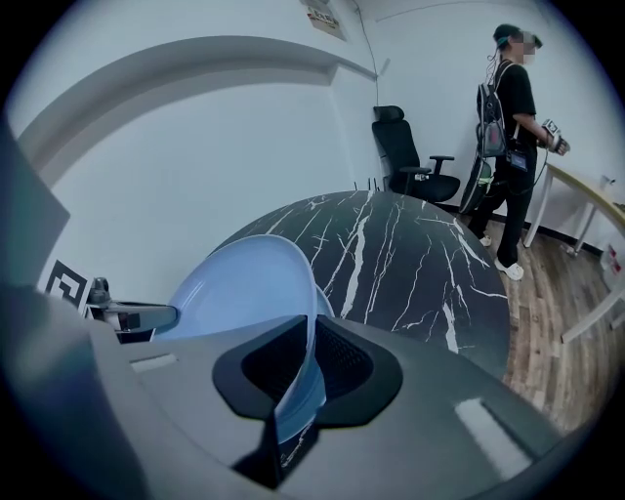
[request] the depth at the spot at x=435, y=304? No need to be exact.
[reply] The spot at x=435, y=304 sits about 15 centimeters away.
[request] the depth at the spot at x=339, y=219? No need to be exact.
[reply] The spot at x=339, y=219 sits about 40 centimeters away.
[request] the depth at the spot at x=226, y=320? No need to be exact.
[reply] The spot at x=226, y=320 sits about 16 centimeters away.
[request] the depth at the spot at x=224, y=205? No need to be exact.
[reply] The spot at x=224, y=205 sits about 52 centimeters away.
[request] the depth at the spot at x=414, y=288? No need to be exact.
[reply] The spot at x=414, y=288 sits about 18 centimeters away.
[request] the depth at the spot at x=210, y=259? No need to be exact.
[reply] The spot at x=210, y=259 sits about 20 centimeters away.
